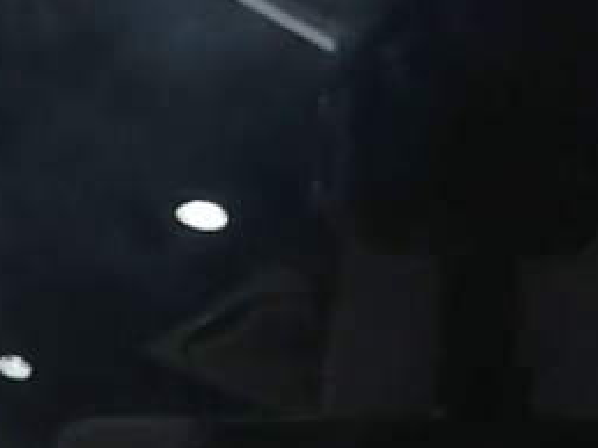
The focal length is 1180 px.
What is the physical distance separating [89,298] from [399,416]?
2.3 centimetres

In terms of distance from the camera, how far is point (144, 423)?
84 millimetres

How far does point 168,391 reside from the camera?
83 millimetres

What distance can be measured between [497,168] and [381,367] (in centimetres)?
1.6

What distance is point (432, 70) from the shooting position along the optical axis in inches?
2.99

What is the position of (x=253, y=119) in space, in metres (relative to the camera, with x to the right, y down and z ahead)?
(-0.003, -0.007, 0.078)

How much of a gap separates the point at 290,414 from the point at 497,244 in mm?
19

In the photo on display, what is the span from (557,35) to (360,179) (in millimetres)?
16

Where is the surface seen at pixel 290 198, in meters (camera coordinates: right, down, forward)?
(-0.001, -0.002, 0.079)

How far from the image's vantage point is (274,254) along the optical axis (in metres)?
0.080

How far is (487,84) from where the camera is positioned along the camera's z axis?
75mm

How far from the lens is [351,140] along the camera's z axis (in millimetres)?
77

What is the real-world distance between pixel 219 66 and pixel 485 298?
0.077ft

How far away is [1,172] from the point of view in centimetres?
8.4

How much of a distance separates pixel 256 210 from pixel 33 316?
0.018 m

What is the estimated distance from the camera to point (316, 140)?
0.255ft

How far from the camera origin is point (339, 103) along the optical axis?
0.077 m

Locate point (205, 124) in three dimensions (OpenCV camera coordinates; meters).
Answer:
(-0.006, -0.007, 0.079)
